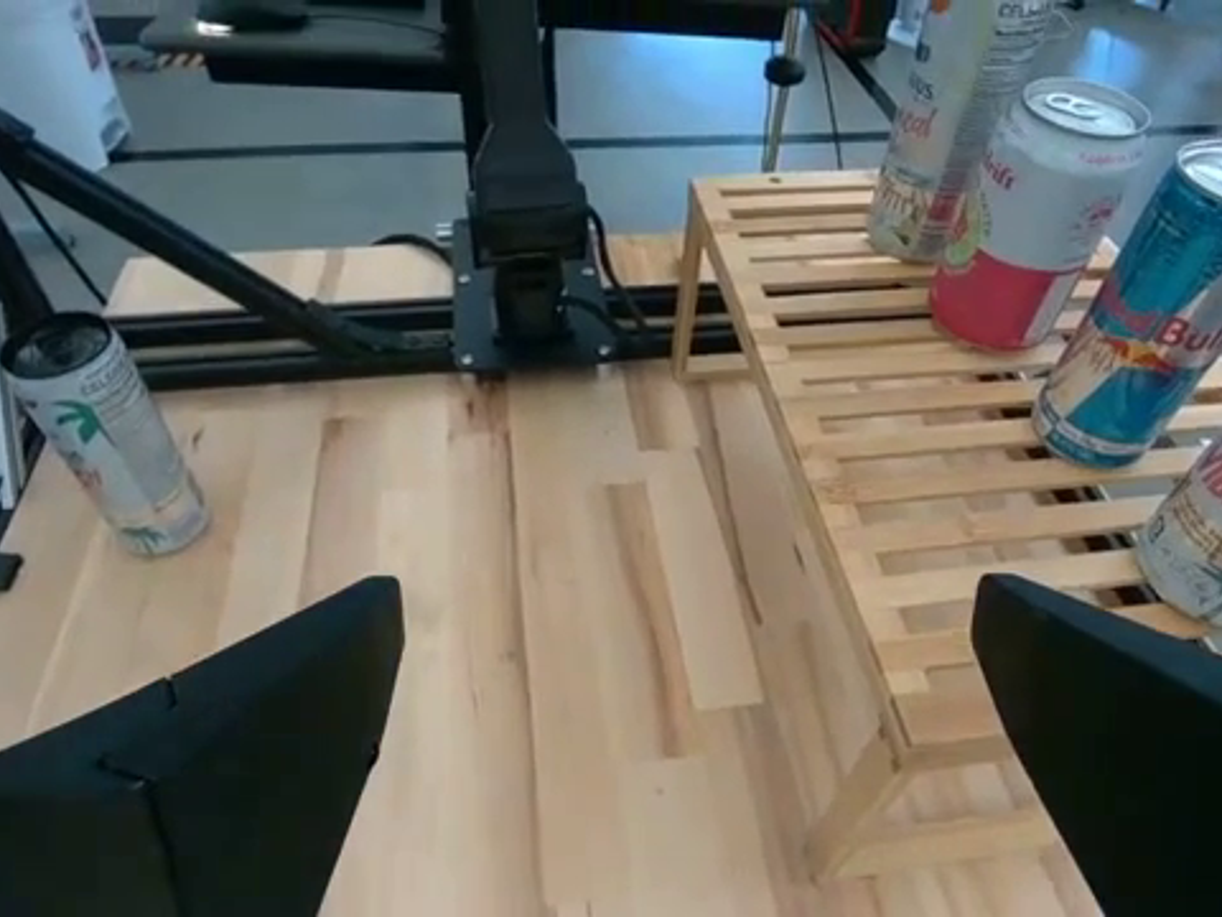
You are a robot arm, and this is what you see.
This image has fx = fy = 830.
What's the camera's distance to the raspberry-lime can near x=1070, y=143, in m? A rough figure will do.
roughly 0.35 m
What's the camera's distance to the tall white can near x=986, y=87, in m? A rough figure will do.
roughly 0.41 m
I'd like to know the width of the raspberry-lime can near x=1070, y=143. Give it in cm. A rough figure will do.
roughly 6 cm
